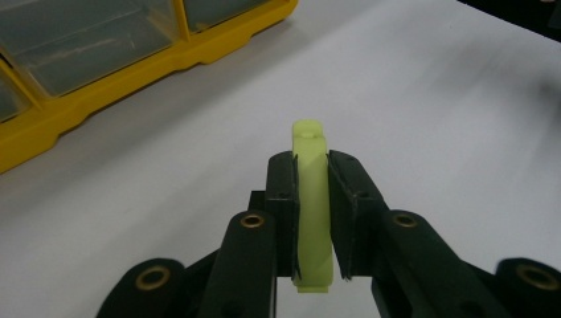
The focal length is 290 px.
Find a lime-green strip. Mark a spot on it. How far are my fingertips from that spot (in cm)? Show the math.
Where the fingertips would meet: at (306, 175), depth ≈ 11.2 cm
Lime-green strip: at (308, 139), depth ≈ 9.5 cm
Ahead = object depth - fingertip depth = 9.5 - 11.2 = -1.7 cm
Right of the fingertips ≈ -0.1 cm
Down from the fingertips ≈ -1.3 cm
Straight-line distance = √(ahead² + right² + down²) = √((-1.7)² + (-0.1)² + (-1.3)²) = 2.1 cm
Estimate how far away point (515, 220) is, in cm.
20.2
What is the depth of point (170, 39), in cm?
23.7
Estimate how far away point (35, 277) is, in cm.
15.8
